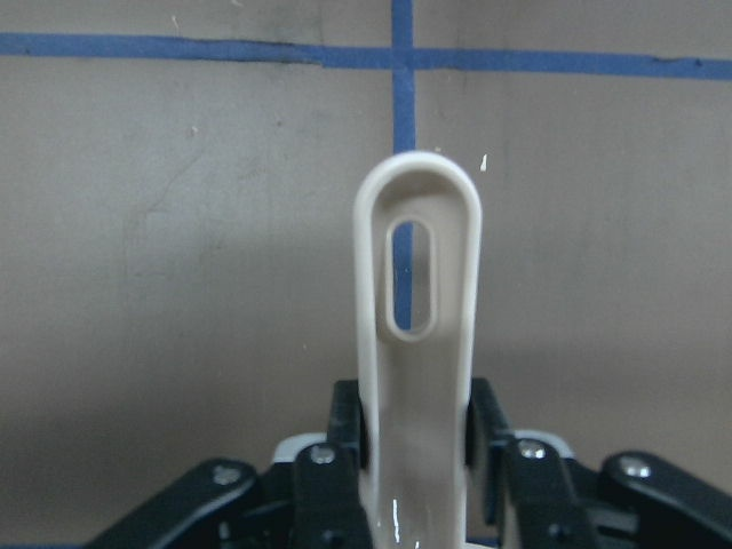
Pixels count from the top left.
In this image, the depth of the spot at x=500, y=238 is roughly 10.1 inches.
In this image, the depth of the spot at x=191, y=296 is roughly 9.8 inches.
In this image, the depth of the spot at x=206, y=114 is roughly 9.7 inches.
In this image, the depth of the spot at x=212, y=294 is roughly 9.9 inches.
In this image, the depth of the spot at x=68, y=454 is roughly 9.9 inches.
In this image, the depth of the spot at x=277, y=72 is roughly 9.7 inches.
